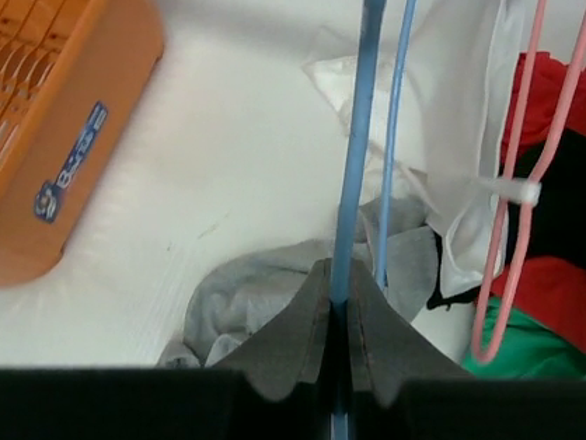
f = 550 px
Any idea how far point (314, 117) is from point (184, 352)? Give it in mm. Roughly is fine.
275 mm.
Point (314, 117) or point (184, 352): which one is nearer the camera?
Point (184, 352).
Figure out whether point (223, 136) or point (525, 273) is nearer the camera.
Point (525, 273).
